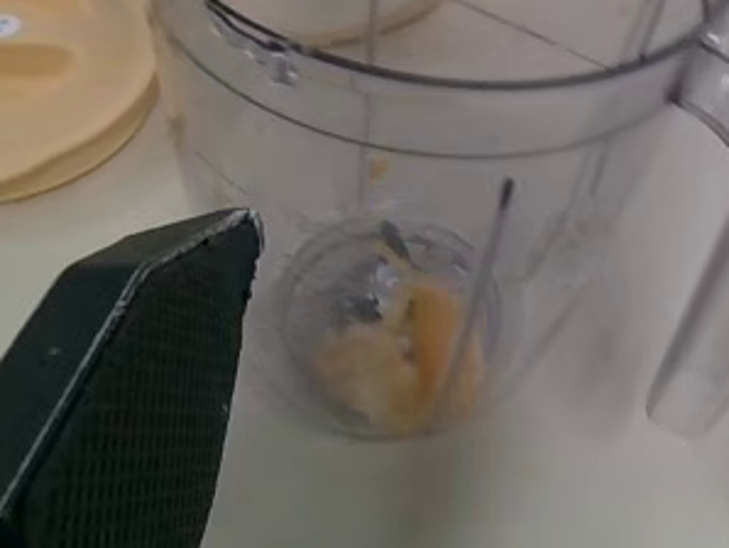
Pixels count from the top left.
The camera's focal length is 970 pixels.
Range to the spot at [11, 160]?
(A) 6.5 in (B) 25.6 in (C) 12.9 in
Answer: (C)
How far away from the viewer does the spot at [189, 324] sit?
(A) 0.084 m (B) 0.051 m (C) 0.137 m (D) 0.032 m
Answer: (A)
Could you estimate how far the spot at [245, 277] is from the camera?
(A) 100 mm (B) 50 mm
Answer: (A)
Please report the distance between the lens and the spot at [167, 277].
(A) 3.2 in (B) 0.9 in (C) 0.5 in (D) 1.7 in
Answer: (A)
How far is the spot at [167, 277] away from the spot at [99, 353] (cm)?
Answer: 1.2 cm.
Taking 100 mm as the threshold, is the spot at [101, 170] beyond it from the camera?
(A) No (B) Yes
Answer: (B)
